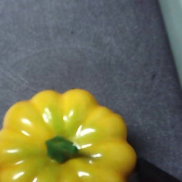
wrist-cam gripper alignment to the pumpkin at (62,159): left 0.2 centimetres / up 1.6 centimetres
